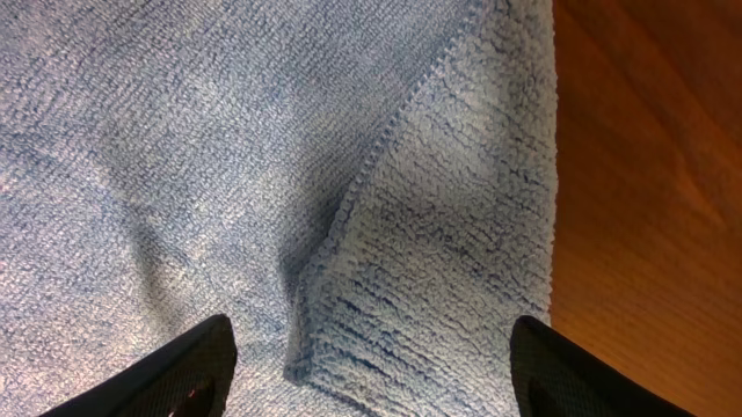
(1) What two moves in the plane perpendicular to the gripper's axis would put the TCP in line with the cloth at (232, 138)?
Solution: Left by 4.2cm; up by 4.2cm
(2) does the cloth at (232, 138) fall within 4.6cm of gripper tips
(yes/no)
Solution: No
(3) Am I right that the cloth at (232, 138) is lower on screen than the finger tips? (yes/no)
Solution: No
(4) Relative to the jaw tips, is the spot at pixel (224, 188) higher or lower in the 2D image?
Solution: Higher
